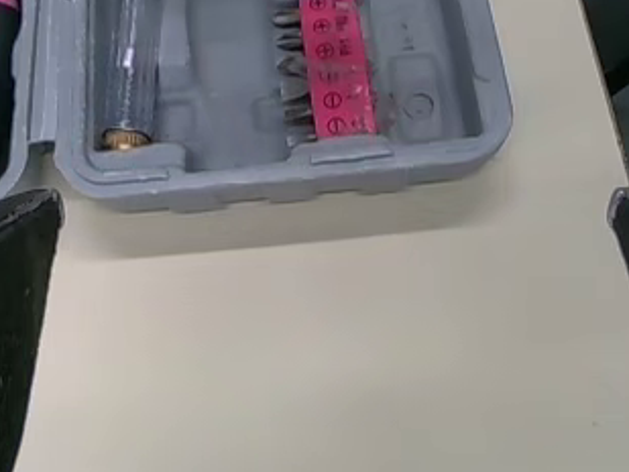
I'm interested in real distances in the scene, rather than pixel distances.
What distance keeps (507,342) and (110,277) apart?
0.341ft

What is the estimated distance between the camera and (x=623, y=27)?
1.337 feet

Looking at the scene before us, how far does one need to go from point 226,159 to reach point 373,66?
5.0 cm

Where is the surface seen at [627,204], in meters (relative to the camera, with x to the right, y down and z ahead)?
(0.039, -0.004, 0.101)

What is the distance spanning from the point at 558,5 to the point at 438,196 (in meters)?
0.072

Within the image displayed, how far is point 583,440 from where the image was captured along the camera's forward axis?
19.9 centimetres

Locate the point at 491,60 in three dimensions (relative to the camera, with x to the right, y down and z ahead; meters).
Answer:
(0.047, -0.047, 0.209)

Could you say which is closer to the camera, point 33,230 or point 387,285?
point 33,230

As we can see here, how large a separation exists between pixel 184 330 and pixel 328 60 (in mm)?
81

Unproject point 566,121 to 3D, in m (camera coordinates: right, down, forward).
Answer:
(0.070, -0.032, 0.222)

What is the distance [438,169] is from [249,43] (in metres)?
0.068

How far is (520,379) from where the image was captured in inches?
8.00

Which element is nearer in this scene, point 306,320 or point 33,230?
point 33,230

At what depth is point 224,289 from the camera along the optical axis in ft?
0.698

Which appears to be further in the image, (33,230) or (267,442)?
(267,442)

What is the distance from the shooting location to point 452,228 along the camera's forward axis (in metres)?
0.215

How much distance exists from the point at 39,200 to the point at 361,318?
12.5 centimetres

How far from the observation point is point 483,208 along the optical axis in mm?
216

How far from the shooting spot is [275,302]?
21.1 centimetres

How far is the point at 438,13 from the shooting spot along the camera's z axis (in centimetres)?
22.9

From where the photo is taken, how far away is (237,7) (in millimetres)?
231
